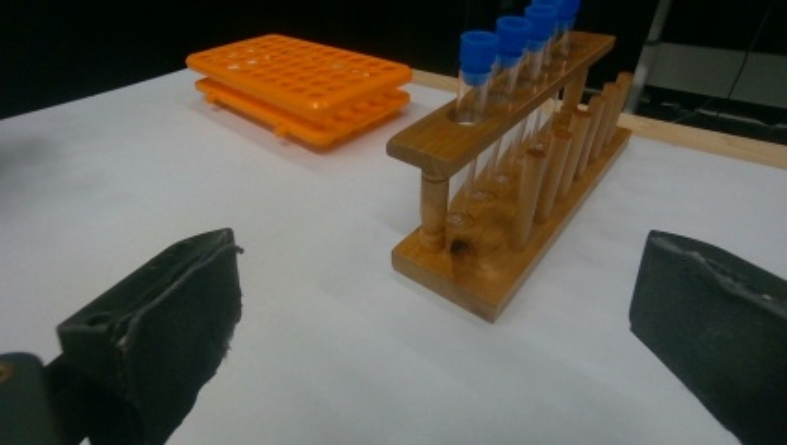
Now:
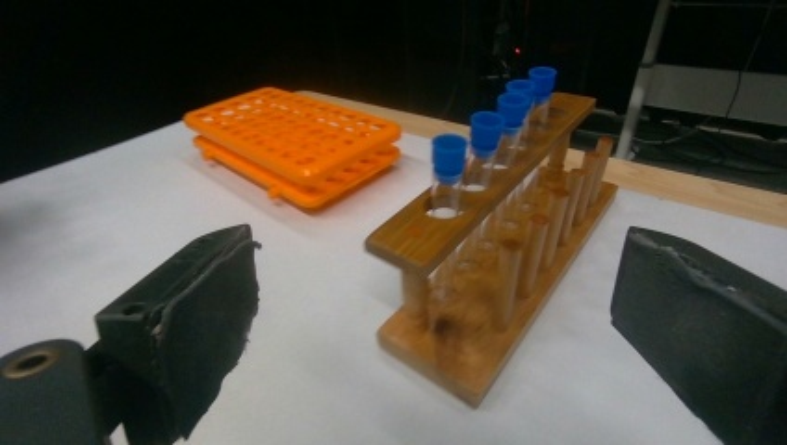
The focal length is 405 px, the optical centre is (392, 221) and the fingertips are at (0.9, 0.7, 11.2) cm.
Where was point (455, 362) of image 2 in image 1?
[473, 277]
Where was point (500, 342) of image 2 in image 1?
[517, 260]
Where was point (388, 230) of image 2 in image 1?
[412, 133]
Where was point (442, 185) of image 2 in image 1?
[468, 92]
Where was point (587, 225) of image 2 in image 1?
[602, 163]
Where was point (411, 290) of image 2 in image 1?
[430, 199]
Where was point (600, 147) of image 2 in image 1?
[620, 80]
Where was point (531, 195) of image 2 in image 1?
[545, 137]
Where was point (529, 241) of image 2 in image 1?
[553, 154]
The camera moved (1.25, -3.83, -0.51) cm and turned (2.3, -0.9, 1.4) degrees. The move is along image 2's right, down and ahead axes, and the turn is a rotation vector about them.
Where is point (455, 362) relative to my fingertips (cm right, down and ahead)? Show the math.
Same point in image 1: (473, 277)
Lens distortion: small
With the camera's turn undone = (473, 277) rotated by (-2.3, 0.9, -1.4) degrees = (482, 292)
Parallax in y = 292 − 362 = -70 px
Pixels from centre = 292 − 221 = 71 px
Depth = (focal length × move down − pixels from centre × move ahead) ÷ parallax = (405 × (-3.83) − 71 × (-0.51)) ÷ (-70) = (-1551.15 − (-36.21)) ÷ (-70) = -1514.94 ÷ (-70) = 21.6 cm
Right of the camera = (x − centre x) × depth ÷ focal length = (455 − 392) × 21.6 ÷ 405 = 3.4 cm
Down from the camera = (y − centre y) × depth ÷ focal length = (362 − 221) × 21.6 ÷ 405 = 7.5 cm
Offset = (right, down, depth) − fingertips = (3.4, 7.5, 21.6) − (0.9, 0.7, 11.2) = (2.5, 6.8, 10.4) cm
If I closed now, would that point be between the fingertips? no
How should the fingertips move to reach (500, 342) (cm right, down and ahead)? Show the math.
Same point in image 1: (517, 260)
Lens distortion: small
With the camera's turn undone = (517, 260) rotated by (-2.3, 0.9, -1.4) degrees = (526, 274)
Parallax in y = 274 − 342 = -68 px
Pixels from centre = 274 − 221 = 53 px
Depth = (focal length × move down − pixels from centre × move ahead) ÷ parallax = (405 × (-3.83) − 53 × (-0.51)) ÷ (-68) = (-1551.15 − (-27.03)) ÷ (-68) = -1524.12 ÷ (-68) = 22.4 cm
Right of the camera = (x − centre x) × depth ÷ focal length = (500 − 392) × 22.4 ÷ 405 = 6.0 cm
Down from the camera = (y − centre y) × depth ÷ focal length = (342 − 221) × 22.4 ÷ 405 = 6.7 cm
Offset = (right, down, depth) − fingertips = (6.0, 6.7, 22.4) − (0.9, 0.7, 11.2) = (5.1, 6.0, 11.2) cm
If I closed now, would that point be between the fingertips? no
